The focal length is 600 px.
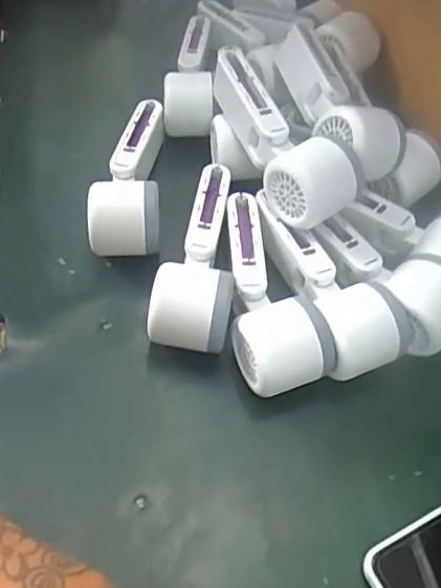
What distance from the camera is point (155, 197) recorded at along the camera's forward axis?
45.9 cm

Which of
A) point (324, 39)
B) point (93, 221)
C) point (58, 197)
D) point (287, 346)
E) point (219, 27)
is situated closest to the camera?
point (287, 346)

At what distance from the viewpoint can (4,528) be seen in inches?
11.29

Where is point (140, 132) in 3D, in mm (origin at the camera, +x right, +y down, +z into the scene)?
(-69, -139, 507)

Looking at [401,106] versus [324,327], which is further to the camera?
[401,106]

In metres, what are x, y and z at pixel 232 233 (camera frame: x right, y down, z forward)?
(0.009, -0.046, 0.447)

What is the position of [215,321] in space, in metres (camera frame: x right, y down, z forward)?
(-0.004, 0.018, 0.402)

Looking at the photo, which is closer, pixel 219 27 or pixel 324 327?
pixel 324 327

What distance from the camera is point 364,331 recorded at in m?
0.397

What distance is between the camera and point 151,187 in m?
0.454

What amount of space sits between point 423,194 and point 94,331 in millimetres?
300

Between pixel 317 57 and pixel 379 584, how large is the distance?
39.5 centimetres

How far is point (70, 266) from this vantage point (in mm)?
470

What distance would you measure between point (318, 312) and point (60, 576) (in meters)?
0.224

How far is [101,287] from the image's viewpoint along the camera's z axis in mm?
465

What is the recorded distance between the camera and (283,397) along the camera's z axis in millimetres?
414

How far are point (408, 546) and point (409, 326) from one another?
0.141 meters

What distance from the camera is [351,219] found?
0.470m

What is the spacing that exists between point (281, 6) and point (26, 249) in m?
0.404

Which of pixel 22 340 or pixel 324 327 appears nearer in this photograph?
pixel 324 327

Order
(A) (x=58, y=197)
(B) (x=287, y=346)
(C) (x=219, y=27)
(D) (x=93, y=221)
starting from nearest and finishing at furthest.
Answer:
(B) (x=287, y=346)
(D) (x=93, y=221)
(A) (x=58, y=197)
(C) (x=219, y=27)

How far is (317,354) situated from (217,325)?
0.227ft

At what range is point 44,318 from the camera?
45.4cm
